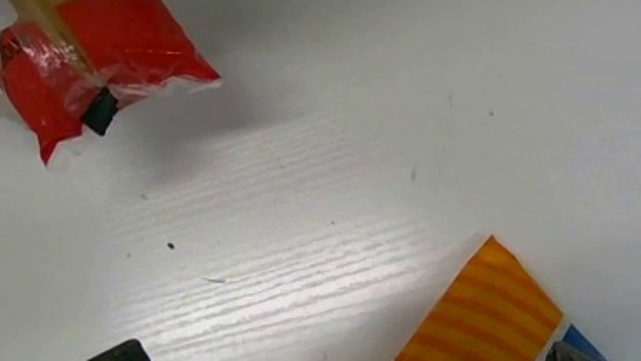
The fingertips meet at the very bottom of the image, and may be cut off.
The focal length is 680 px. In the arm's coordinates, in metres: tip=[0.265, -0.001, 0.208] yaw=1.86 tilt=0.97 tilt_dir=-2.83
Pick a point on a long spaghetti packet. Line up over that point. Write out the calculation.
Long spaghetti packet: pixel (63, 18)
Spot straight below the gripper: (368, 340)
Gap right in the image ≈ -0.113 m
Gap up in the image ≈ 0.120 m
Image right, in the arm's axes = (cos(yaw), sin(yaw)) = (cos(1.86), sin(1.86)) = (-0.285, 0.958)
Image up, in the arm's axes = (-sin(yaw), cos(yaw)) = (-0.958, -0.285)
Move = gap right · image right + gap up · image up = -0.113 · (-0.285, 0.958) + 0.120 · (-0.958, -0.285) = (-0.083, -0.142) m
Goal = tip + move = (0.265, -0.001) + (-0.083, -0.142) = (0.182, -0.143) m
Distance to move = √((-0.083)² + (-0.142)²) = 0.164 m
Already lined up (within 0.02 m)? 0.164 ≥ 0.02, so no
